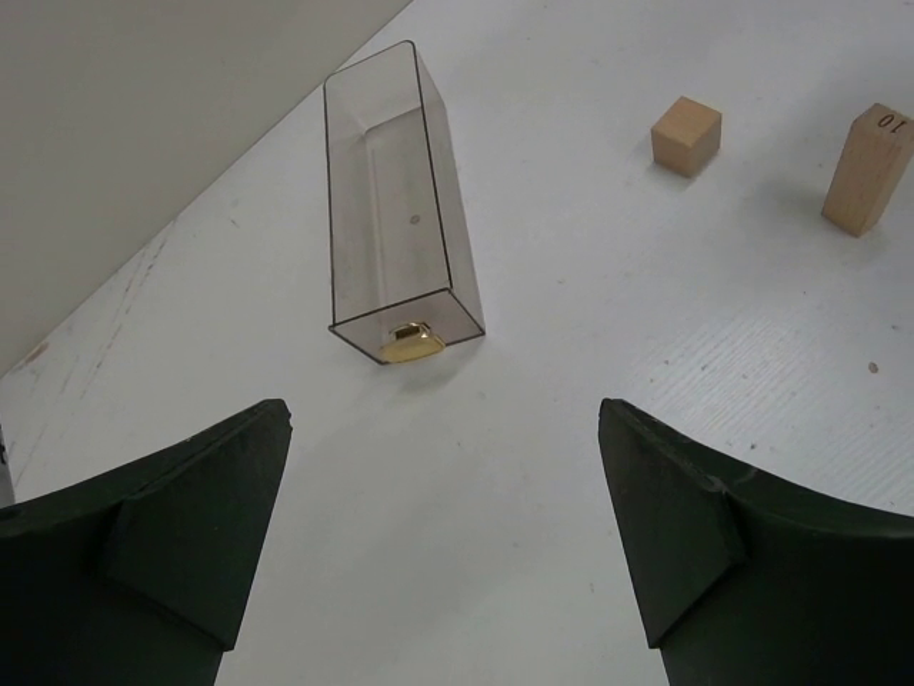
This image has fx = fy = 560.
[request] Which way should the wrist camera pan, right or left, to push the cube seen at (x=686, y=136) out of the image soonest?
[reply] left
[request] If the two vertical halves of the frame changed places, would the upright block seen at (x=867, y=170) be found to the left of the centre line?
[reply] yes
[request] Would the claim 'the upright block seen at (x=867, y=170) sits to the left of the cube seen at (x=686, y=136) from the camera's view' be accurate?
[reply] no
